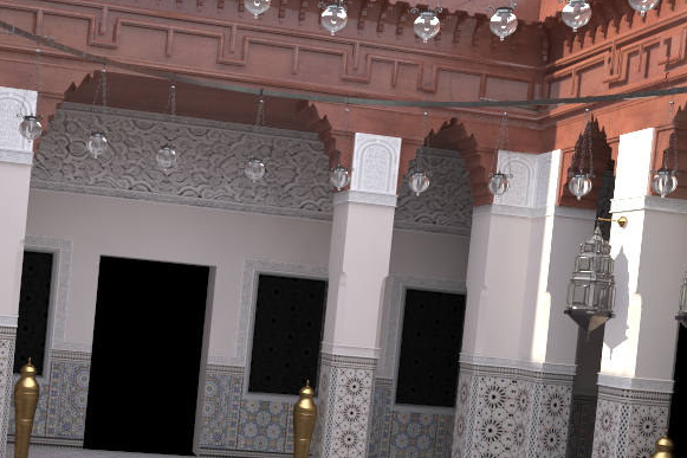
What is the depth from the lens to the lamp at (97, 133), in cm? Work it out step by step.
Opposite edges: (100, 71), (100, 155)
Real span across the line of sight: about 31.2 cm
Apparent span = 155 - 71 = 84 px
Focal length: about 1050 px
Depth = focal length * real span / apparent span = 1050 * 31.2 / 84 = 390.0 cm
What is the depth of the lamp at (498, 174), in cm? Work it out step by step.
Opposite edges: (506, 110), (490, 192)
Real span across the line of sight: about 31.7 cm
Apparent span = sqrt((506 - 490)^2 + (192 - 110)^2) = 84 px
Depth = focal length * real span / apparent span = 1050 * 31.7 / 84 = 396.2 cm
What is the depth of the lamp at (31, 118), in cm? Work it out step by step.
Opposite edges: (38, 46), (37, 139)
Real span across the line of sight: about 32.3 cm
Apparent span = sqrt((38 - 37)^2 + (139 - 46)^2) = 93 px
Depth = focal length * real span / apparent span = 1050 * 32.3 / 93 = 364.7 cm
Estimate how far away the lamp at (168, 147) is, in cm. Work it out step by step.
Opposite edges: (175, 80), (158, 164)
Real span across the line of sight: about 33.1 cm
Apparent span = sqrt((175 - 158)^2 + (164 - 80)^2) = 86 px
Depth = focal length * real span / apparent span = 1050 * 33.1 / 86 = 404.1 cm
